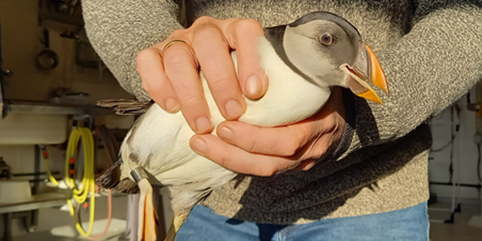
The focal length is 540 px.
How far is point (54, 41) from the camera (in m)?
2.675
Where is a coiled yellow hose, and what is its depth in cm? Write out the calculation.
Location: (71, 174)
Opposite edges: (76, 127), (82, 235)
Span in the image = sqrt((82 - 76)**2 + (235 - 127)**2) = 108 px
True span ~ 48.0 cm
Distance from the camera = focal length * true span / span in the image = 540 * 48.0 / 108 = 240.0 cm
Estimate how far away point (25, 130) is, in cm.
219.1
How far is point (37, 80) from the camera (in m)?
2.596
